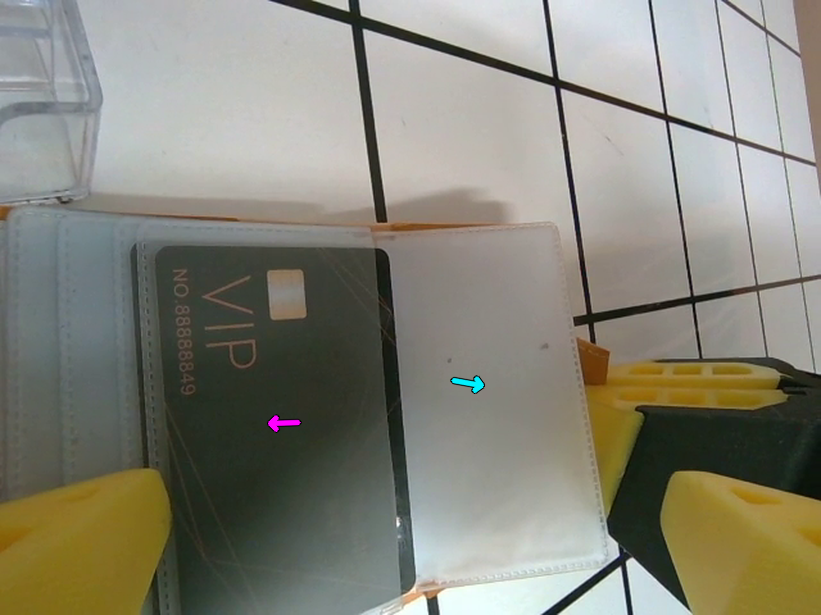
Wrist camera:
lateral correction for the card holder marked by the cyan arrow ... Right.
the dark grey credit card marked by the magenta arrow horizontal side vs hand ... Left.
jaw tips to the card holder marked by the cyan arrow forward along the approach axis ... 4 centimetres.
